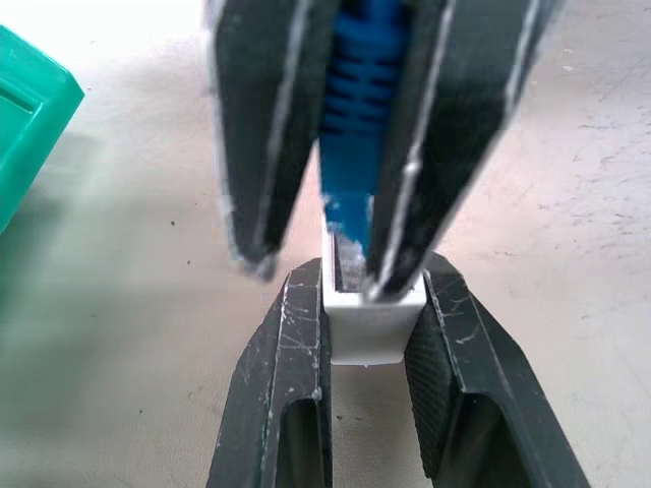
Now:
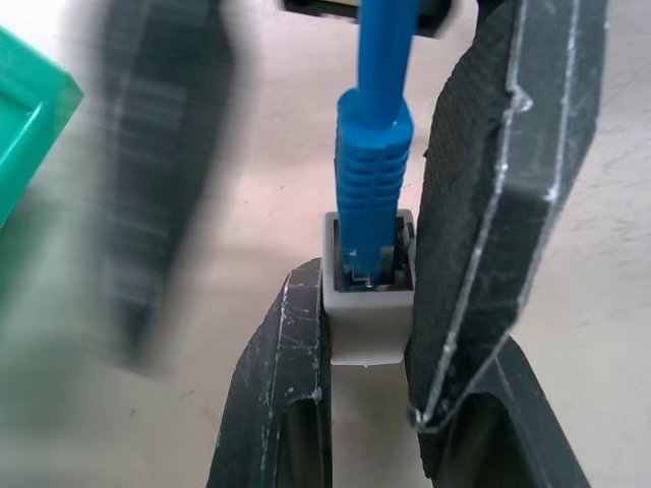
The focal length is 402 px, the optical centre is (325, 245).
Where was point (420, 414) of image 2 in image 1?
moved
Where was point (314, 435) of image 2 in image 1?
on the gripper
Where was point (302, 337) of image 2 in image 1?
on the gripper
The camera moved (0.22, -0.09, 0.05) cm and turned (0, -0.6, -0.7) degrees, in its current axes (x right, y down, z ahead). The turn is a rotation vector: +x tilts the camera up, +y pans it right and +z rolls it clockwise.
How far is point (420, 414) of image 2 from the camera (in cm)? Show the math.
Same point in image 1: it moved, so can't triangulate
Depth by eye ≈ 6.3 cm
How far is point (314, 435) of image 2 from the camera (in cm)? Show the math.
Same point in image 1: it moves with the camera, so can't triangulate
Depth by eye ≈ 6.2 cm
